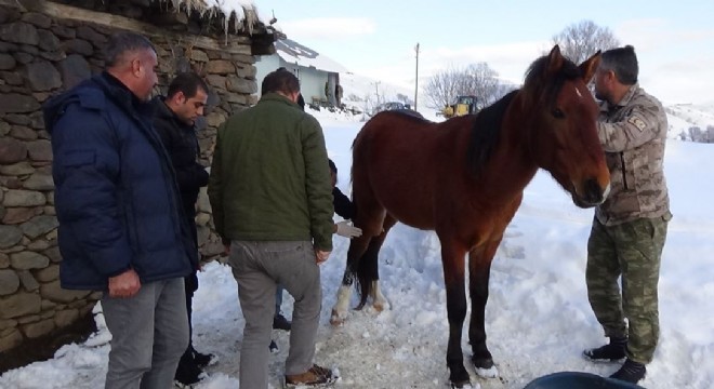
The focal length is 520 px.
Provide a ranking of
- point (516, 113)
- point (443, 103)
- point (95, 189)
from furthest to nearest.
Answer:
point (443, 103) > point (516, 113) > point (95, 189)

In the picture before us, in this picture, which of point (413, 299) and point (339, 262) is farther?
point (339, 262)

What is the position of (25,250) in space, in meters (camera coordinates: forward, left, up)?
(3.96, 2.52, -0.42)

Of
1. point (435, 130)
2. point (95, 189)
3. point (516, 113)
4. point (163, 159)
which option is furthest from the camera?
point (435, 130)

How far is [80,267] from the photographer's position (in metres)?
2.14

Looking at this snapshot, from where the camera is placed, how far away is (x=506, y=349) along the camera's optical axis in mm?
3740

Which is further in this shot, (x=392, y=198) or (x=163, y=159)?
(x=392, y=198)

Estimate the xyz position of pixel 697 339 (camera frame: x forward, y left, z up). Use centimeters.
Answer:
(346, -226, -97)

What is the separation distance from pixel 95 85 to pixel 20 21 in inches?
90.4

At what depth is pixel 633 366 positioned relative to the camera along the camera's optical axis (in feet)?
10.3

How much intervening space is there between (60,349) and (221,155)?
2.40 m

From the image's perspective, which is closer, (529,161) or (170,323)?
(170,323)

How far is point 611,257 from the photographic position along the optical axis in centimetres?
335

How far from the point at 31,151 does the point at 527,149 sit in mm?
3598

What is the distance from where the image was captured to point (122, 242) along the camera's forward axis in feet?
6.82

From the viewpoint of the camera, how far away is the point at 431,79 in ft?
181

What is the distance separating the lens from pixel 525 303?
4176 mm

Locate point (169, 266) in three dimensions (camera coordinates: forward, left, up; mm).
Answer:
(2266, 818, -314)

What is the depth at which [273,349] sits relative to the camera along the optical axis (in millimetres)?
3826

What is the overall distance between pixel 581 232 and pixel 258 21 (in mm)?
3918

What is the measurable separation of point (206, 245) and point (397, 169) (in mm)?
2478

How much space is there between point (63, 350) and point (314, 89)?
1308 inches

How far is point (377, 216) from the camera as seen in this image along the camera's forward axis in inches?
179
